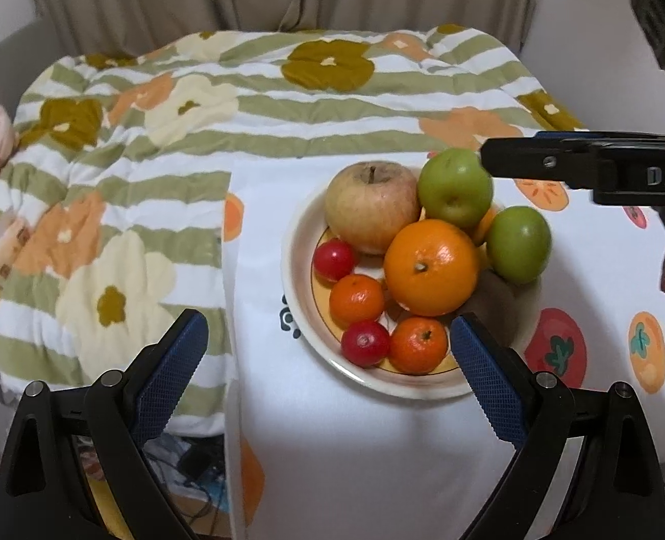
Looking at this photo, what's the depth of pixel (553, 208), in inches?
About 11.4 in.
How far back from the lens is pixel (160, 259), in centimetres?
About 47.1 cm.
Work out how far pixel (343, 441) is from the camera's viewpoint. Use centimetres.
About 18.4 cm.
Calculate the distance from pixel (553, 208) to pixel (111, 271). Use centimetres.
About 65.8 cm.
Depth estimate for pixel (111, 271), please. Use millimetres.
About 446 mm.
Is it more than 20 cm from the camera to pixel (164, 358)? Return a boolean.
False
